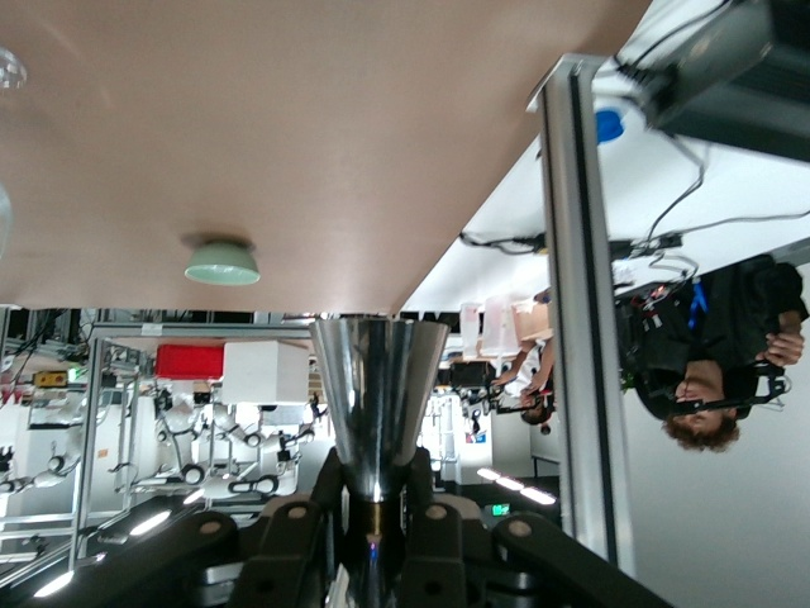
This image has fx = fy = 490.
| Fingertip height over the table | 32.9 centimetres |
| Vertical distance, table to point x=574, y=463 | 34.9 centimetres |
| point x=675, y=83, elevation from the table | 2.5 centimetres |
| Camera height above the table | 29.8 centimetres |
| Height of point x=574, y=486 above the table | 36.6 centimetres |
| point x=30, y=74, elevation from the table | 0.0 centimetres |
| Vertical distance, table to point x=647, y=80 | 1.6 centimetres |
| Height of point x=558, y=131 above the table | 6.4 centimetres |
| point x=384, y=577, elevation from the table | 34.3 centimetres |
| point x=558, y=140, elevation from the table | 7.3 centimetres |
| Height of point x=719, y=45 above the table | 2.1 centimetres |
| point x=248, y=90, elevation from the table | 0.0 centimetres |
